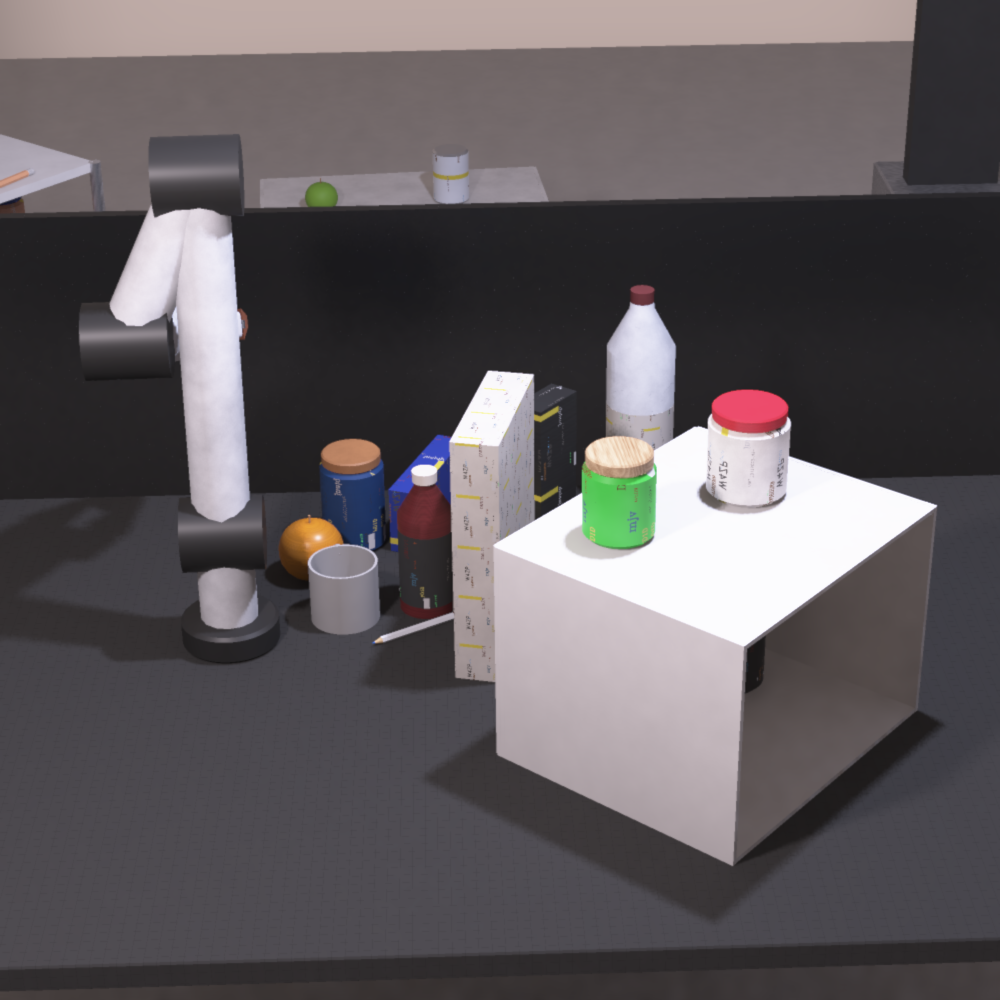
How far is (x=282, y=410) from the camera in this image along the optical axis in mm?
3176

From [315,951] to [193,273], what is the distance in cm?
76.0

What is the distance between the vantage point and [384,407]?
3180 millimetres

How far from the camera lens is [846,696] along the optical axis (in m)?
2.41

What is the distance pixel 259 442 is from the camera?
3200 mm

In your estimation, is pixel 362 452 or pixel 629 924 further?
pixel 362 452

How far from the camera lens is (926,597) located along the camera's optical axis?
7.601 feet

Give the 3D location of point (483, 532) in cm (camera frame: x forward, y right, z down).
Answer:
(236.0, -1.8, 3.6)

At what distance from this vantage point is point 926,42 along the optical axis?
391.9cm

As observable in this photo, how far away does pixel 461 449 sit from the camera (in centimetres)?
231.8

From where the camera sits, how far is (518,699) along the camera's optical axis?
2.26 meters

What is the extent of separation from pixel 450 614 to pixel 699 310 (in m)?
0.78

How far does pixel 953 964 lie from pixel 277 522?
1115mm

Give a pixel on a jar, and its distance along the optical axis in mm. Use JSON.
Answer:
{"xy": [748, 448], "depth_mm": 2231}

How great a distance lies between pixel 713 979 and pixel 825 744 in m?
0.71

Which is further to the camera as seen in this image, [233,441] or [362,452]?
[362,452]

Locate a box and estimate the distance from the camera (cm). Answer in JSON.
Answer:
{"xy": [488, 507], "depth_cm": 234.4}

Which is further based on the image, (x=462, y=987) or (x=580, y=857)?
(x=462, y=987)

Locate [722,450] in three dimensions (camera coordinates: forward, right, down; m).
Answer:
(2.246, 0.236, -0.053)
